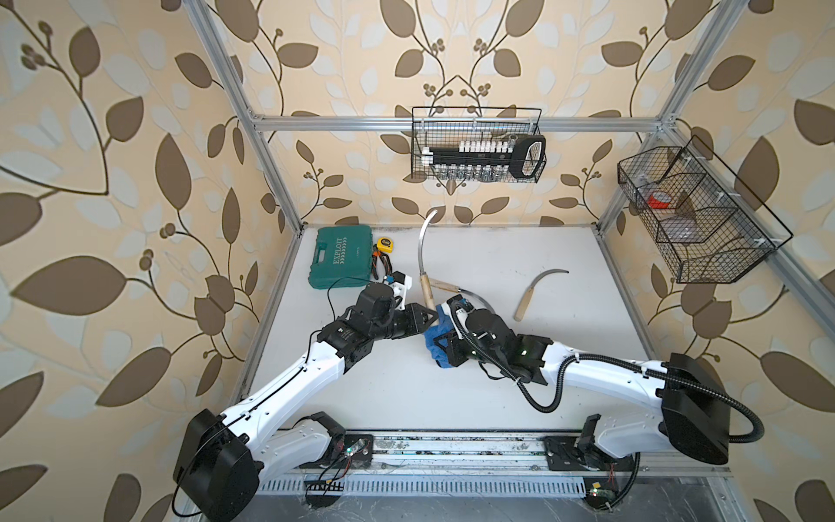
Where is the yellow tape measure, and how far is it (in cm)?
(385, 244), 115.1 cm
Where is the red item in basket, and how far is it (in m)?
(652, 202), 0.825 m
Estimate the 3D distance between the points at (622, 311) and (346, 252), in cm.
90.9
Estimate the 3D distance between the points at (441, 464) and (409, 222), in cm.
80.7
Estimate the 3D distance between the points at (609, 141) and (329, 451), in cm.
112.6
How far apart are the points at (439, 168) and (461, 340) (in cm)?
46.3
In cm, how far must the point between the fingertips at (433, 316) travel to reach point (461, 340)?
10.2
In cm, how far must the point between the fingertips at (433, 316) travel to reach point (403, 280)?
12.1
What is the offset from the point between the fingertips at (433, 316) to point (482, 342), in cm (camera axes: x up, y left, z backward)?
-2.1, -9.2, 16.0
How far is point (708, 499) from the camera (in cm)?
70.7
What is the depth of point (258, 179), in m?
1.051
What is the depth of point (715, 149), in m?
0.781
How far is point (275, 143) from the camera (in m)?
1.005
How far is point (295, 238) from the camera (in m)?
1.265
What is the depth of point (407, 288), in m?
0.736
